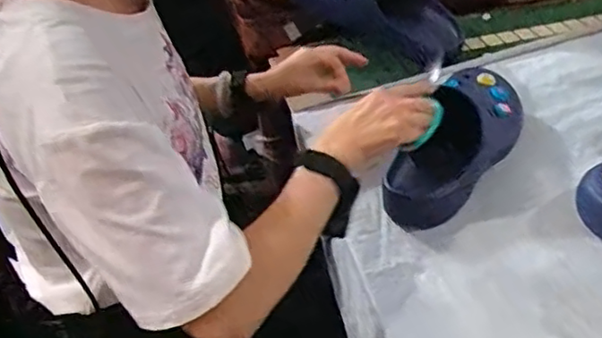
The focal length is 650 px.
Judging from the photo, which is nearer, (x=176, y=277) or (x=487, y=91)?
(x=176, y=277)

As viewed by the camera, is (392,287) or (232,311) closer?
(232,311)

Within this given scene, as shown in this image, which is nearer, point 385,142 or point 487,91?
point 385,142

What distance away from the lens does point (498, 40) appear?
1.109m

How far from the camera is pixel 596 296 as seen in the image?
0.648 meters

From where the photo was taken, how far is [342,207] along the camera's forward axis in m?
0.678

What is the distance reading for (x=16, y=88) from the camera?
0.520 metres

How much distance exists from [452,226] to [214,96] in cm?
39.6

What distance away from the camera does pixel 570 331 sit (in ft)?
2.035

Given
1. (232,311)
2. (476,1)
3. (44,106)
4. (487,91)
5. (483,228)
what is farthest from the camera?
(476,1)

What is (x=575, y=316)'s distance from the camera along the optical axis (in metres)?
0.632

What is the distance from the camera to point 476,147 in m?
0.774

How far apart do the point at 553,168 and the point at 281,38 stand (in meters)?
0.547

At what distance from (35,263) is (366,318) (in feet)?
1.193

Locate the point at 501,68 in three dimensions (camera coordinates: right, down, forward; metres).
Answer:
(0.316, -0.159, 1.030)

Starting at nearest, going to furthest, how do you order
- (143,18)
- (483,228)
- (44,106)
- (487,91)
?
(44,106)
(143,18)
(483,228)
(487,91)

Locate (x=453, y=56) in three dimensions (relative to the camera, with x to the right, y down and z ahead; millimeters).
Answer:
(247, -182, 1053)

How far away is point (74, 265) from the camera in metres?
0.667

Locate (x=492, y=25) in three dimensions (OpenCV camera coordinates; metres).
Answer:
(0.350, -0.263, 1.193)

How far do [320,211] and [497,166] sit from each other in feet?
1.007

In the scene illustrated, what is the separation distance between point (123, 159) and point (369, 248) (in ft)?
1.077

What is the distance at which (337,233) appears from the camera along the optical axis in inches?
27.14

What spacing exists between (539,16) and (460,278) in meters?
0.733
